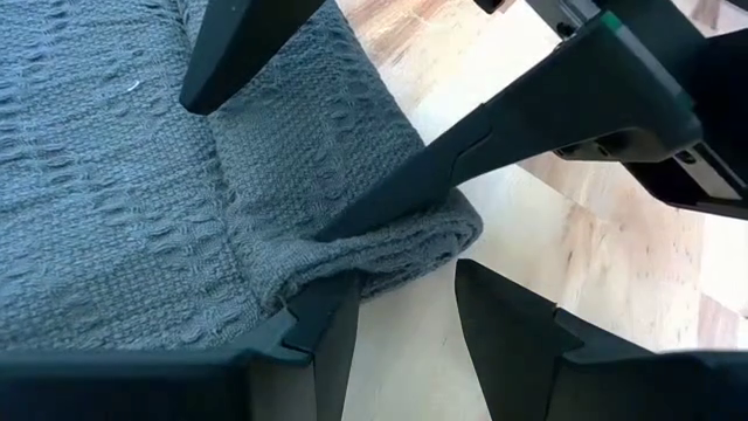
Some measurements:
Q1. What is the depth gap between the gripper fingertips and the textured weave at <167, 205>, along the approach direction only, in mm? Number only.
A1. 11

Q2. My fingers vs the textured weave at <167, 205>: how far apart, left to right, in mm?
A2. left: 74

